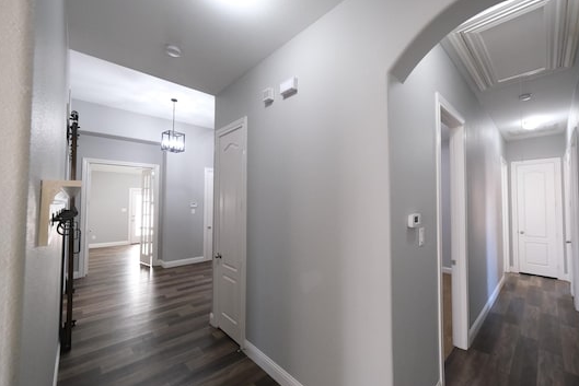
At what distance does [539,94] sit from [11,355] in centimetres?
466

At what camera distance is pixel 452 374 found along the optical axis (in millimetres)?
2031

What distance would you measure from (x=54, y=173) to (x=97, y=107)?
13.6 ft

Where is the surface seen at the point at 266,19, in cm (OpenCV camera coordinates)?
(-15, -124, 182)

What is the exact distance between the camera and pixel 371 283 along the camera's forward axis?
1376mm

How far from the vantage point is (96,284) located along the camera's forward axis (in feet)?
14.8

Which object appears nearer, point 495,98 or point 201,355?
point 201,355

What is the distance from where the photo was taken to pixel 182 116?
5.18 m

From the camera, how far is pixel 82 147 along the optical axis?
4.95 m

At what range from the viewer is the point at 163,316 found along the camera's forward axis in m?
3.24

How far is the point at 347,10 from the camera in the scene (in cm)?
160

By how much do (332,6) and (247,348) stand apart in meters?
2.86

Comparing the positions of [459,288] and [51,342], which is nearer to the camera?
[51,342]

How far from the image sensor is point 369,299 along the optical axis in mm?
1383

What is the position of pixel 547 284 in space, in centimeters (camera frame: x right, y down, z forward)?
(456, 162, 404)

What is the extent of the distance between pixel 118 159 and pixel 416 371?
5931mm

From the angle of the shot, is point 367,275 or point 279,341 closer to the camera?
point 367,275

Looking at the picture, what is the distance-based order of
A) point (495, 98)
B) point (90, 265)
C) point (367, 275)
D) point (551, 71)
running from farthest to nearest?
point (90, 265)
point (495, 98)
point (551, 71)
point (367, 275)

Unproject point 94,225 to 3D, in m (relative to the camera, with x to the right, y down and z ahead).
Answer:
(-6.17, 1.06, 8.61)

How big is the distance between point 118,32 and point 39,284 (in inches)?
75.3

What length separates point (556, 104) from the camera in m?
3.16

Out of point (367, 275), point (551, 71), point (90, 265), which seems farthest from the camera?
point (90, 265)

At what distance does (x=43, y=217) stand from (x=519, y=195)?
6729 millimetres
